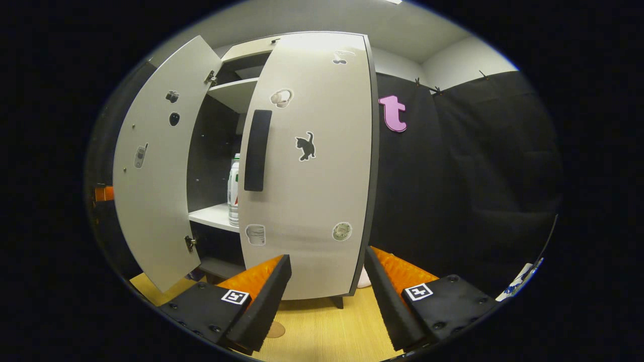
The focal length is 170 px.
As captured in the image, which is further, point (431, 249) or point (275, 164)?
point (431, 249)

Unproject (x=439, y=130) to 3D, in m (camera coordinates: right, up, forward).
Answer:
(0.830, 0.433, 0.854)

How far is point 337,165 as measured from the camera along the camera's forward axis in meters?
0.321

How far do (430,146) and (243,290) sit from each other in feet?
3.799

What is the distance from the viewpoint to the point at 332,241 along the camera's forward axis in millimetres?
329

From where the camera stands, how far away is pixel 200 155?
0.414m

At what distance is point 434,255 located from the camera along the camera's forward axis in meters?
0.804

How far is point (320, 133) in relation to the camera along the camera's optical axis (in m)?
0.313

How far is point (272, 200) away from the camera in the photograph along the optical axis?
30.7 cm

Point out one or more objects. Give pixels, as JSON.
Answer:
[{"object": "clear bottle", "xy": [234, 188]}, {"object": "black handle", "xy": [256, 151]}]

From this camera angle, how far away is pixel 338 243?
1.086 ft

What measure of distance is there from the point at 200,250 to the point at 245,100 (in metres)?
0.649

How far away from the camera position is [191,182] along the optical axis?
0.383 m

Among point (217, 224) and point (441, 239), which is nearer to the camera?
point (217, 224)

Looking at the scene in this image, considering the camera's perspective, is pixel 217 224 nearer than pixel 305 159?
No

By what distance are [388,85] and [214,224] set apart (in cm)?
128.6

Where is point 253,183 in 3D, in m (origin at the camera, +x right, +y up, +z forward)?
(-0.125, 0.003, 0.275)

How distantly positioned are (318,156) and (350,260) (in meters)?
0.279
